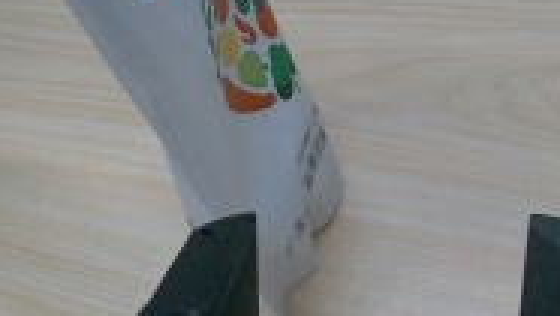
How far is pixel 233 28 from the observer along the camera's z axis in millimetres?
153

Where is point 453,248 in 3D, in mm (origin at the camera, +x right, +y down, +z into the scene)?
(48, 25, 175)

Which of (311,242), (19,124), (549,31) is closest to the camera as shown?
(311,242)

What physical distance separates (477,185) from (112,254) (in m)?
0.115

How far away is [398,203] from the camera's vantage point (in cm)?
19.3

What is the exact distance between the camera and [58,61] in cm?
31.4

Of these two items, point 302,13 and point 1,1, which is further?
point 1,1

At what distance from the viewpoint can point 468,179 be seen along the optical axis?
0.192m

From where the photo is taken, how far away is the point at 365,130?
0.722ft

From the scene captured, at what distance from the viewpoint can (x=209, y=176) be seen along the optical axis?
0.401ft

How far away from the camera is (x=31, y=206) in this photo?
240 mm

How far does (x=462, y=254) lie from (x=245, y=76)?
0.244 feet

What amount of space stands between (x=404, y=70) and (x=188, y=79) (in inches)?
5.54

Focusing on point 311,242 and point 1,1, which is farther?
point 1,1

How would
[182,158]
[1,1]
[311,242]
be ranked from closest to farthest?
[182,158] → [311,242] → [1,1]

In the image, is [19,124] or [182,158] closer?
[182,158]

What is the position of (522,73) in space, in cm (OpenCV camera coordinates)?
(8.2, -2.9, 21.9)

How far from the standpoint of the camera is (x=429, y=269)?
0.173 meters

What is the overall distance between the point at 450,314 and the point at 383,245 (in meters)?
0.030

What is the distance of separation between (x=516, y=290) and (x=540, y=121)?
2.52 inches

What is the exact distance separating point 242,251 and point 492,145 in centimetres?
13.1

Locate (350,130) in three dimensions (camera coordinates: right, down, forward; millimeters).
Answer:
(24, -9, 222)

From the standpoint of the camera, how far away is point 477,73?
0.226m
